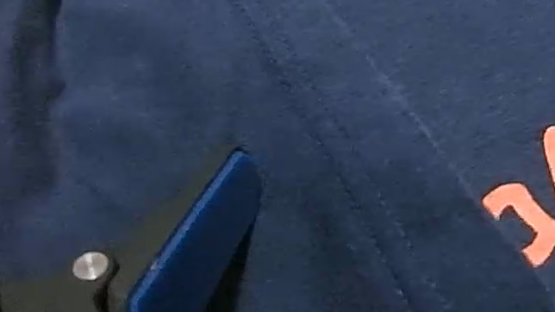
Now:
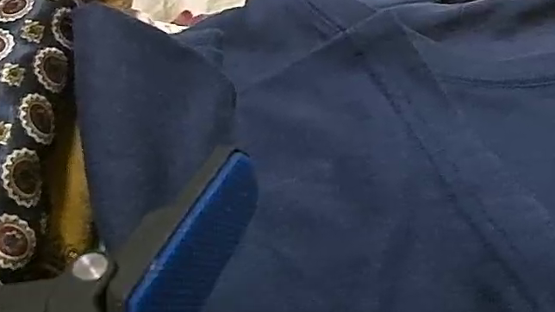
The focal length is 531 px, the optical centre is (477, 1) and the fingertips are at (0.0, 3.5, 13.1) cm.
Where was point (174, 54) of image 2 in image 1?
out of view
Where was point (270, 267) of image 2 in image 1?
[87, 205]
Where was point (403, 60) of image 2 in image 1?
out of view
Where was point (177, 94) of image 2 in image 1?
out of view
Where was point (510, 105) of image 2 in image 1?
out of view
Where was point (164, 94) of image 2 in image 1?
out of view
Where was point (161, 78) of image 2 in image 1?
out of view
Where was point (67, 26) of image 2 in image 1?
out of view
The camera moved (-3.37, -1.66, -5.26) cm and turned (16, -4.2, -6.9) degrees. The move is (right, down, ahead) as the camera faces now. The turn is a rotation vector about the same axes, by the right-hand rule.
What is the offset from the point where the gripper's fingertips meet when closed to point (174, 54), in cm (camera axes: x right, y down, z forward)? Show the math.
Match in image 1: out of view, so can't triangulate
Estimated depth ~ 16.4 cm
Right of the camera ~ -10.6 cm
Down from the camera ~ 1.9 cm
From the fingertips = (right, down, depth) - fingertips = (-10.6, 1.9, 16.4) - (0.0, 3.5, 13.1) = (-10.6, -1.6, 3.3) cm
Between the fingers? no
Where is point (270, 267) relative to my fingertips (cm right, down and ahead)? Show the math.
Match in image 1: (87, 205)
Lens distortion: too large to triangulate
Estimated depth ~ 13.9 cm
Right of the camera ~ -6.4 cm
Down from the camera ~ 8.2 cm
From the fingertips = (right, down, depth) - fingertips = (-6.4, 8.2, 13.9) - (0.0, 3.5, 13.1) = (-6.4, 4.7, 0.8) cm
Between the fingers? no
